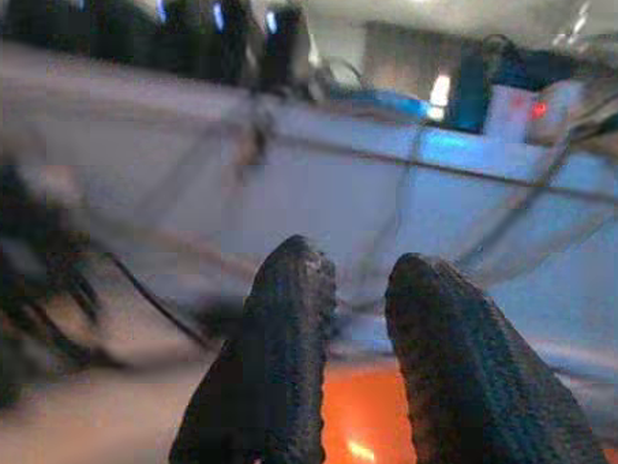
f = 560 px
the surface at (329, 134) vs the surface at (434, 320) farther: the surface at (329, 134)
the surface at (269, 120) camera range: 57.4 cm
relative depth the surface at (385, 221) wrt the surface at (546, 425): 52.0 cm
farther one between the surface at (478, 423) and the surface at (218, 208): the surface at (218, 208)
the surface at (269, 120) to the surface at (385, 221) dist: 16.2 cm
